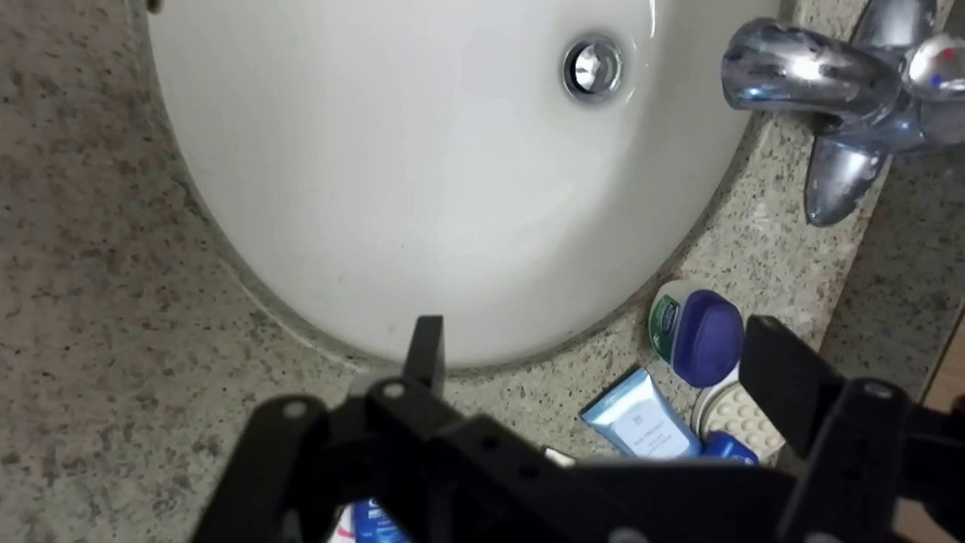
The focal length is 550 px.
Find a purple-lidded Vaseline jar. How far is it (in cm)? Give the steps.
Location: (695, 337)
Opposite edges: (669, 366), (720, 296)
Apparent size = √((720 - 669)² + (366 - 296)²) = 87 px
Actual size ≈ 5.1 cm
Distance from the camera = focal length · actual size / apparent size = 550 · 5.1 / 87 = 32.2 cm
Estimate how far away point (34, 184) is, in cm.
26.1
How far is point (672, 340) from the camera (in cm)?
32.4
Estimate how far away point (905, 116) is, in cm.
27.7
